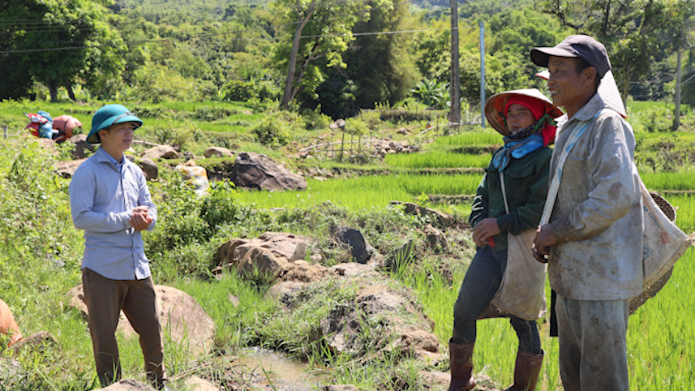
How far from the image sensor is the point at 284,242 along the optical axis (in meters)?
7.50

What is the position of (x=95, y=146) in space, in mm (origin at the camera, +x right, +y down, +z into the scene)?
(-5525, -1068, 14262)

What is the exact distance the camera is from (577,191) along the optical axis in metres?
2.81

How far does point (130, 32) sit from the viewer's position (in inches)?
2072

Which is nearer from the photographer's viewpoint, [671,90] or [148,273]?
[148,273]

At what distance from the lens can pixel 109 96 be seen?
1559 inches

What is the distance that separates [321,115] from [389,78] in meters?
9.79

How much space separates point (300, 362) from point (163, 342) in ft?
4.03

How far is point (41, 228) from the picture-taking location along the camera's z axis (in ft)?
23.8

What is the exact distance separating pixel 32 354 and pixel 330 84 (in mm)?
34109

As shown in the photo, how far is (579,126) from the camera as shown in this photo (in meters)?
2.80

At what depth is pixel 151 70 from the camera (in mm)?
47051

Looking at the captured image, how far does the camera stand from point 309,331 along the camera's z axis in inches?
225

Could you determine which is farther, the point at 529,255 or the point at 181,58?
the point at 181,58

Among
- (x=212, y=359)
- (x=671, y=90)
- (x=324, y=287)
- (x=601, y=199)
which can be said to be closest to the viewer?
(x=601, y=199)

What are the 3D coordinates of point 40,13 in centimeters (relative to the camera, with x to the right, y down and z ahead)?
(-1641, -969, 3509)

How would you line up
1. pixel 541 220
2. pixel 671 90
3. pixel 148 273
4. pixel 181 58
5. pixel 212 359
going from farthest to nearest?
pixel 671 90
pixel 181 58
pixel 212 359
pixel 148 273
pixel 541 220

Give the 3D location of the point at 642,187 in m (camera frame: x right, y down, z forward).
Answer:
(1.20, -0.03, 2.68)

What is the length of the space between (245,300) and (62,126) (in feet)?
40.1

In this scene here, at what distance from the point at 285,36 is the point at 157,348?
105ft

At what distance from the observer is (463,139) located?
2038cm

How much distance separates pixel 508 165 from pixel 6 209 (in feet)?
18.3

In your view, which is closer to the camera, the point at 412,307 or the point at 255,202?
the point at 412,307
